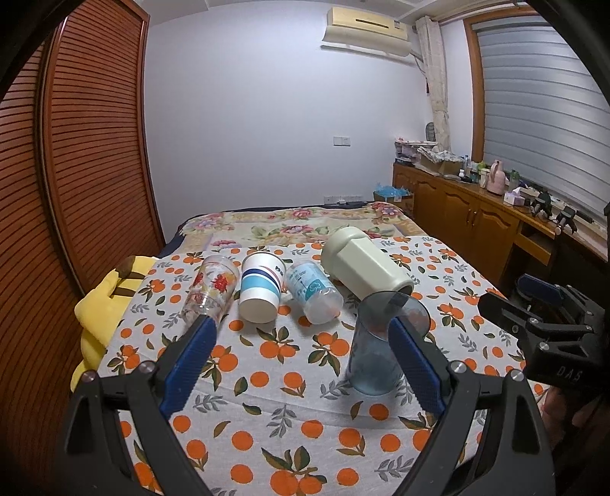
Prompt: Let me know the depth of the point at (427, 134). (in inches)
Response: The point at (427, 134) sits about 81.1in away.

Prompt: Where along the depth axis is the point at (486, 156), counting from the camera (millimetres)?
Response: The camera is 1460mm from the point at (486, 156).

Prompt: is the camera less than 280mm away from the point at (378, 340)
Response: Yes

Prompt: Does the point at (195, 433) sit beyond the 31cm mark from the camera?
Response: No

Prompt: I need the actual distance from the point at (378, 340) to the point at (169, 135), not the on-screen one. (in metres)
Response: Just about 2.361m.

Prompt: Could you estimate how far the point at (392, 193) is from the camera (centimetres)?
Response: Close to 200.2cm.

